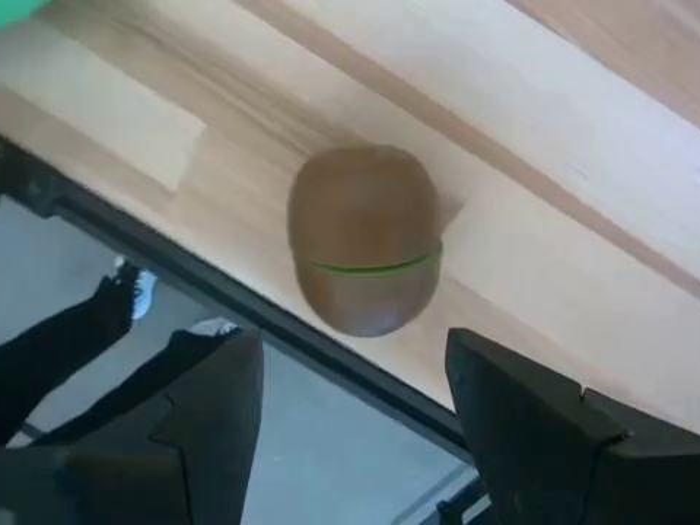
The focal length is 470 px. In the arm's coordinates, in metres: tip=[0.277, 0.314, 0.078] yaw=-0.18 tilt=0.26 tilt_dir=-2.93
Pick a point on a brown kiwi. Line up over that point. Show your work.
Brown kiwi: pixel (363, 238)
Spot straight below the gripper: (376, 270)
Offset right in the picture ~ -0.005 m
Offset up in the picture ~ 0.008 m
Picture right, in the arm's axes = (cos(yaw), sin(yaw)) = (cos(-0.18), sin(-0.18)) = (0.984, -0.179)
Picture up, in the arm's axes = (-sin(yaw), cos(yaw)) = (0.179, 0.984)
Move = offset right * picture right + offset up * picture up = -0.005 * (0.984, -0.179) + 0.008 * (0.179, 0.984) = (-0.003, 0.009) m
Target = tip + move = (0.277, 0.314) + (-0.003, 0.009) = (0.274, 0.323) m
Distance to move = sqrt((-0.003)**2 + 0.009**2) = 0.009 m
Lined up to begin with (within 0.02 m)? 0.009 < 0.02, so yes
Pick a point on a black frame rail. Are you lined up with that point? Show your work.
Black frame rail: pixel (207, 277)
Spot straight below the gripper: (376, 270)
Offset right in the picture ~ -0.078 m
Offset up in the picture ~ -0.035 m
Picture right, in the arm's axes = (cos(yaw), sin(yaw)) = (cos(-0.18), sin(-0.18)) = (0.984, -0.179)
Picture up, in the arm's axes = (-sin(yaw), cos(yaw)) = (0.179, 0.984)
Move = offset right * picture right + offset up * picture up = -0.078 * (0.984, -0.179) + (-0.035) * (0.179, 0.984) = (-0.083, -0.020) m
Target = tip + move = (0.277, 0.314) + (-0.083, -0.020) = (0.194, 0.294) m
Distance to move = sqrt((-0.083)**2 + (-0.020)**2) = 0.085 m
Lined up (within 0.02 m)? 0.085 >= 0.02, so no
